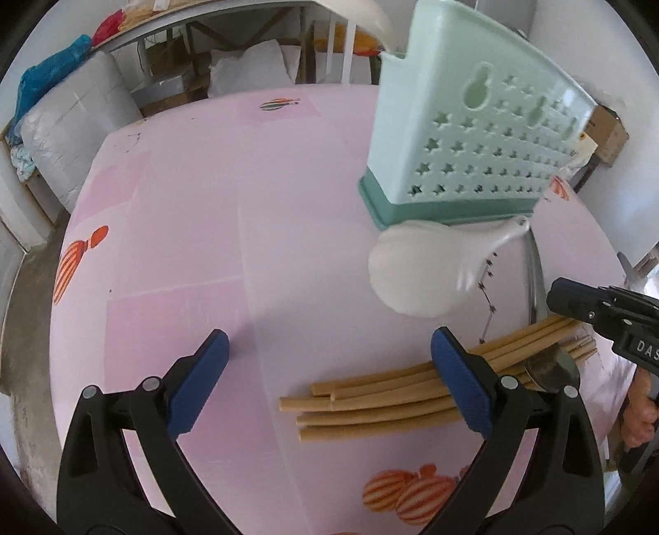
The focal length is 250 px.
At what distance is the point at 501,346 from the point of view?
0.343 ft

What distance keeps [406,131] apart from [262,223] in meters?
0.105

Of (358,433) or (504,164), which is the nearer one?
(358,433)

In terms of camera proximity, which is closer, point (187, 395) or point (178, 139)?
point (187, 395)

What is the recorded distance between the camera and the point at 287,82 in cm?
116.2

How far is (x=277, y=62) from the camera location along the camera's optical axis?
1052 millimetres

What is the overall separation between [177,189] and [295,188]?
10.2cm

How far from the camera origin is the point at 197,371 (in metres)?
0.078

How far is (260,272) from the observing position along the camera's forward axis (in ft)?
0.461

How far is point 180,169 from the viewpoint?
192mm

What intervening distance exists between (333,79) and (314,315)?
5.569 ft

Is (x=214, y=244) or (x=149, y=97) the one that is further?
(x=149, y=97)

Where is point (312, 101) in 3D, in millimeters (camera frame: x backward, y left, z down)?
(-291, 25, -217)

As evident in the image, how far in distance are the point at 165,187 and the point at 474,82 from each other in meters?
0.233

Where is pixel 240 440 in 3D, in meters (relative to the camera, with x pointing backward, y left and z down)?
(-0.089, 0.041, 0.082)

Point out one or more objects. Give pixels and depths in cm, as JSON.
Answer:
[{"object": "green holder", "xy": [474, 136], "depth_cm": 11.3}, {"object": "chopsticks", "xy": [371, 395], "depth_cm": 10.1}]

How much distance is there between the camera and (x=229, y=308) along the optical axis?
0.414 feet

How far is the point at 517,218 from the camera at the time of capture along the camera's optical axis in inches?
7.14
